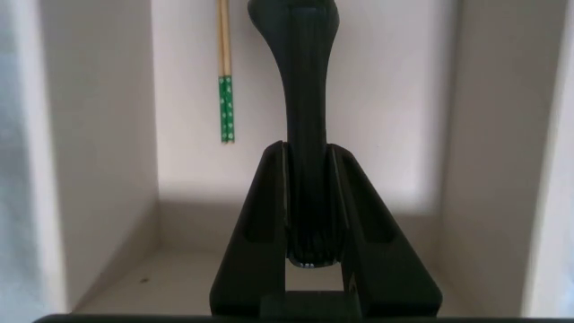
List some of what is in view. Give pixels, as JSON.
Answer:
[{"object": "black slender utensil", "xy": [303, 73]}]

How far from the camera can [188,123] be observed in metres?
0.348

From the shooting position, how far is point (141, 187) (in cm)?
32.2

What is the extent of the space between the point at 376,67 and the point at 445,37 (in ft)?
0.242

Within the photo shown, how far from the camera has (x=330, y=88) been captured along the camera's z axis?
0.332 meters

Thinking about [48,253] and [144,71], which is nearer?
[48,253]

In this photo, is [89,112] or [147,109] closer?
[89,112]

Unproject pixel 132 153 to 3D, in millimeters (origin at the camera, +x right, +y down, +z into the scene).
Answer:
(-158, -6, 304)

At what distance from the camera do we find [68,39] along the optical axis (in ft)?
0.733

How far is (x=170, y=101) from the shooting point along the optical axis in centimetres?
34.4

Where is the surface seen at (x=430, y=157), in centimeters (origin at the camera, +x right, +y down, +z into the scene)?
(16.1, -0.2, 32.1)

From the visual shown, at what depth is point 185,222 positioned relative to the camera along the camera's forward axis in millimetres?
359

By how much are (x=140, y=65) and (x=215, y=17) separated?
99 millimetres

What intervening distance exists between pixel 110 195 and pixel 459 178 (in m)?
0.334

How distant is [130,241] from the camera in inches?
11.95

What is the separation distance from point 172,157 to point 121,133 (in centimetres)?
7.3

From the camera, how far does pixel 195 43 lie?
13.20 inches
